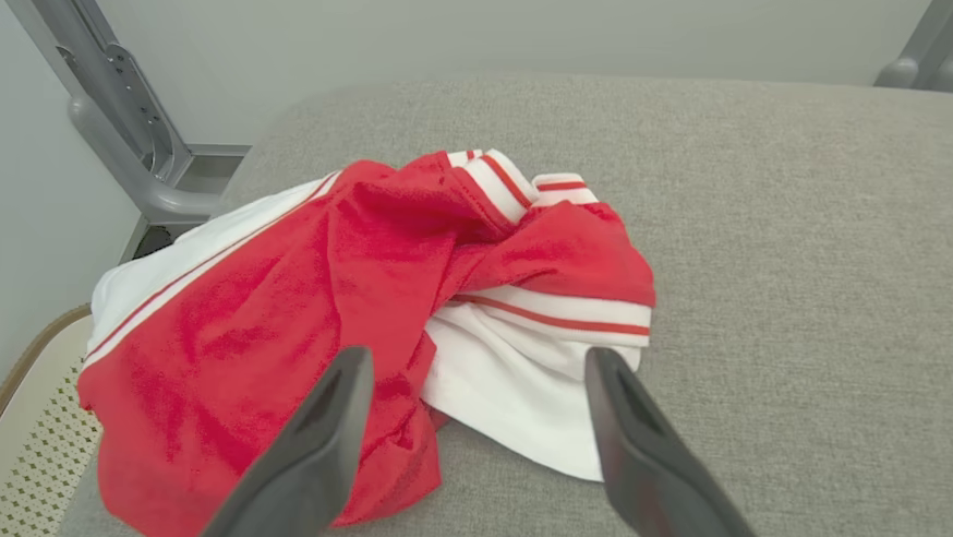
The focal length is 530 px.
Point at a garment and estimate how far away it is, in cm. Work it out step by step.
Pixel: (445, 262)
Edge pixels: (79, 393), (652, 288)
Apparent span = sqrt((652 - 79)**2 + (393 - 288)**2) = 583 px
Physical span ~ 23.3 cm
Depth = focal length * physical span / apparent span = 530 * 23.3 / 583 = 21.2 cm
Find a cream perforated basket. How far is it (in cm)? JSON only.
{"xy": [23, 462], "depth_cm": 50.5}
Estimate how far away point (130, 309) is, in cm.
23.7
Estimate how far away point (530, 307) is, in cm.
21.1
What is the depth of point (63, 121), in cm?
58.0
